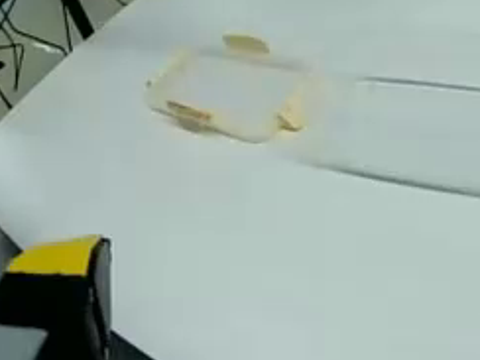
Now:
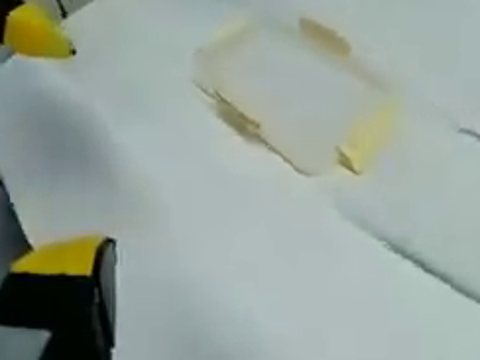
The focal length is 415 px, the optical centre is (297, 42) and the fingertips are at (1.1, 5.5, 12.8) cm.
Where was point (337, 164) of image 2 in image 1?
[279, 128]
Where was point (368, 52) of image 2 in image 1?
[286, 47]
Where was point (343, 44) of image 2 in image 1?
[262, 45]
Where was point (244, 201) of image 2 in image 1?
[211, 174]
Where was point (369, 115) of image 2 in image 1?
[298, 89]
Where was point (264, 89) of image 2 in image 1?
[207, 94]
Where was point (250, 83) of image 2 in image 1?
[195, 93]
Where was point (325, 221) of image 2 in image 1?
[279, 169]
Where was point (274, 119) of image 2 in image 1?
[220, 110]
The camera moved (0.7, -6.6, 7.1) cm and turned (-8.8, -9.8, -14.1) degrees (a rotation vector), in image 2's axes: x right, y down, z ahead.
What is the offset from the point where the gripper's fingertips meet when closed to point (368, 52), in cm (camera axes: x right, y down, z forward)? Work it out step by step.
Match in image 1: (286, 47)
Lens distortion: small
Without the rotation = (286, 47) rotated by (8.8, 9.8, 14.1) degrees = (364, -11)
Disparity in y = -11 - 52 = -63 px
Pixels from centre = -11 - 42 = -53 px
Depth = (focal length · move down - pixels from centre · move ahead) / disparity = (415 · (-6.6) - (-53) · 7.1) / (-63) = (-2739 - (-376.3)) / (-63) = -2362.7 / (-63) = 37.5 cm
Right of the camera = (x - centre x) · depth / focal length = (368 - 297) · 37.5 / 415 = 6.4 cm
Down from the camera = (y - centre y) · depth / focal length = (52 - 42) · 37.5 / 415 = 0.9 cm
Offset = (right, down, depth) - fingertips = (6.4, 0.9, 37.5) - (1.1, 5.5, 12.8) = (5.3, -4.6, 24.7) cm
Would the fingertips close on that exact spot? no
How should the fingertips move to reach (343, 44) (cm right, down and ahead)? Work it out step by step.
Match in image 1: (262, 45)
Lens distortion: small
Without the rotation = (262, 45) rotated by (8.8, 9.8, 14.1) degrees = (341, -19)
Disparity in y = -19 - 44 = -63 px
Pixels from centre = -19 - 42 = -61 px
Depth = (focal length · move down - pixels from centre · move ahead) / disparity = (415 · (-6.6) - (-61) · 7.1) / (-63) = (-2739 - (-433.1)) / (-63) = -2305.9 / (-63) = 36.6 cm
Right of the camera = (x - centre x) · depth / focal length = (343 - 297) · 36.6 / 415 = 4.1 cm
Down from the camera = (y - centre y) · depth / focal length = (44 - 42) · 36.6 / 415 = 0.2 cm
Offset = (right, down, depth) - fingertips = (4.1, 0.2, 36.6) - (1.1, 5.5, 12.8) = (3.0, -5.3, 23.8) cm
Would the fingertips close on that exact spot? no
